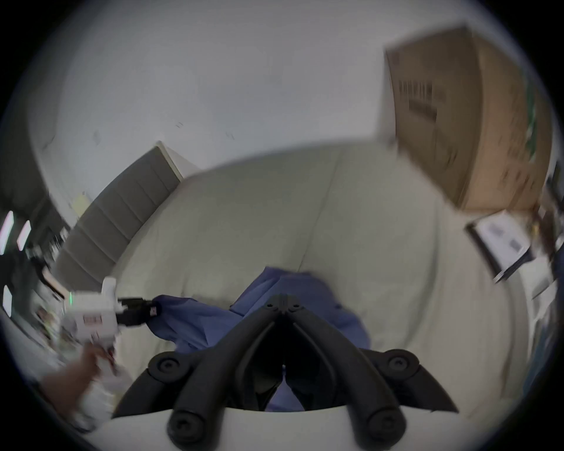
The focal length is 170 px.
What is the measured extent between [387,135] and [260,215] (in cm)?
74.9

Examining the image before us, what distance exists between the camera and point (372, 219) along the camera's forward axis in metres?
0.345

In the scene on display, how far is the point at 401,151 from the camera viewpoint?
51.9 centimetres

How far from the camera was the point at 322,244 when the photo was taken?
345mm

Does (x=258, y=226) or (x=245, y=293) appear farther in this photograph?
(x=258, y=226)

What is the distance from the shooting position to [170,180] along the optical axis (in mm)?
1053

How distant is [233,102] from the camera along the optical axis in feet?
2.406

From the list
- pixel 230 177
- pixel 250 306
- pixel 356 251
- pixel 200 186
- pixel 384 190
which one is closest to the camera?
pixel 250 306

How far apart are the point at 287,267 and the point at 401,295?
223 mm

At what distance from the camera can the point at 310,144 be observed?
777 millimetres

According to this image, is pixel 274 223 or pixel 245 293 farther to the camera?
pixel 274 223

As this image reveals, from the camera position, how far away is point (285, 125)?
31.12 inches

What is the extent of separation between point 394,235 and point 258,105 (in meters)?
0.866

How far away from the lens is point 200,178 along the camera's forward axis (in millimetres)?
957

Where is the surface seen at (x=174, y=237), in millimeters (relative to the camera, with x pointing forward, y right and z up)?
(562, -415, -47)

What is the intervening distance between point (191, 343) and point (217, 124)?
106.1 cm

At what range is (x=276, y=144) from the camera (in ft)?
2.898

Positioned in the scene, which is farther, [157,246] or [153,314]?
[157,246]

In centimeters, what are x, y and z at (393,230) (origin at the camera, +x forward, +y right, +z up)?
(30.7, 23.8, -1.0)

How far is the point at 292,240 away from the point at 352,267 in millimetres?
147

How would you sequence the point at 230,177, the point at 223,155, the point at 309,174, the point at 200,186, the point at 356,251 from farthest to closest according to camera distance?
the point at 223,155, the point at 200,186, the point at 230,177, the point at 309,174, the point at 356,251

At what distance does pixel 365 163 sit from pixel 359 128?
1.150 ft

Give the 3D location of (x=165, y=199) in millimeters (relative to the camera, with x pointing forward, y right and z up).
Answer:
(1017, -842, 191)
